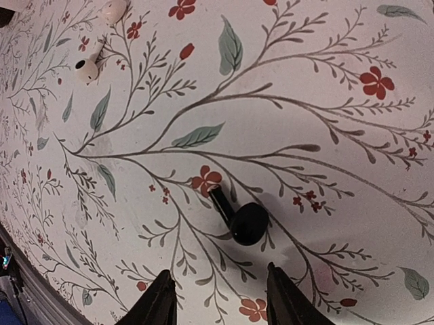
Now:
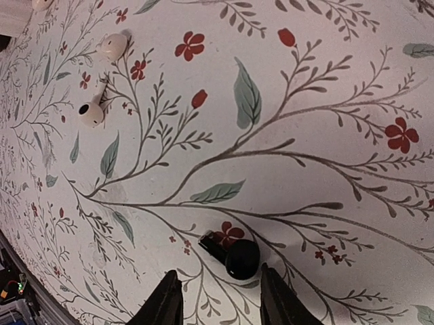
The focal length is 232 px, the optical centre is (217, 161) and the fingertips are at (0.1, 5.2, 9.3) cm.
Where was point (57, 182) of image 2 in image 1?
[48, 143]
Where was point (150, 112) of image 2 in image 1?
[141, 65]
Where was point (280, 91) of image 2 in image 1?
[260, 41]
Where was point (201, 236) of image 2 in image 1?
[180, 183]
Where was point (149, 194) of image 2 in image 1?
[133, 143]
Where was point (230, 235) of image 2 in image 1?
[208, 180]
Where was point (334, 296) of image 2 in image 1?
[314, 250]
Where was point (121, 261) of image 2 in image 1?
[101, 218]
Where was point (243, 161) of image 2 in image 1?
[224, 104]
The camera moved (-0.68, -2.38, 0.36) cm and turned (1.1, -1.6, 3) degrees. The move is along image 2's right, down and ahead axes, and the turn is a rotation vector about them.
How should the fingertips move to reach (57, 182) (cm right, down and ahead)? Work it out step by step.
Match in image 1: (48, 143)
Lens distortion: too large to triangulate
Depth by eye ~ 17.3 cm
Right of the camera ~ -14.3 cm
Down from the camera ~ 1.9 cm
From the fingertips = (right, down, depth) - fingertips = (-14.3, 1.9, 17.3) - (0.1, 5.2, 9.3) = (-14.4, -3.3, 8.0) cm
Is that point where the fingertips would close? no
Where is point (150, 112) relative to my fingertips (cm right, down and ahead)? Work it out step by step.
Match in image 1: (141, 65)
Lens distortion: too large to triangulate
Depth by eye ~ 11.9 cm
Right of the camera ~ -3.6 cm
Down from the camera ~ -2.6 cm
From the fingertips = (right, down, depth) - fingertips = (-3.6, -2.6, 11.9) - (0.1, 5.2, 9.3) = (-3.7, -7.8, 2.6) cm
Is that point where the fingertips would close? no
